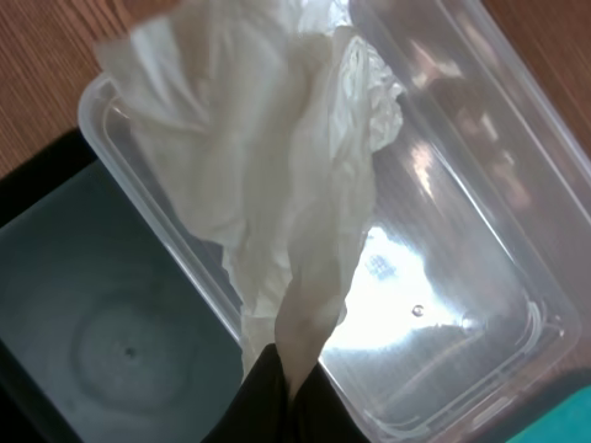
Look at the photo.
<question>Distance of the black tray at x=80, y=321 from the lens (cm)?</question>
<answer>The black tray at x=80, y=321 sits about 27.8 cm away.</answer>
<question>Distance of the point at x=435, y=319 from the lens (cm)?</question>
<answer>The point at x=435, y=319 sits about 29.6 cm away.</answer>
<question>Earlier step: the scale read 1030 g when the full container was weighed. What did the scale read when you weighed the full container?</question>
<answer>The scale read 1030 g.</answer>
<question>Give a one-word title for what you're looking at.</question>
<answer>Tidying</answer>
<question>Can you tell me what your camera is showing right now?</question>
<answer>A crumpled, whitish piece of thin material is held in dark gripper tips above a clear plastic container, with a dark tray beside it on a wood-grain surface and a bit of teal at the edge.</answer>
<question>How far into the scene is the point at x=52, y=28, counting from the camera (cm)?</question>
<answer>Approximately 26.9 cm.</answer>
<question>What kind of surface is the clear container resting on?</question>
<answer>A brown wood-grain surface</answer>
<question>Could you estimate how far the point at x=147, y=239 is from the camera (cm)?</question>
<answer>27.9 cm from the camera.</answer>
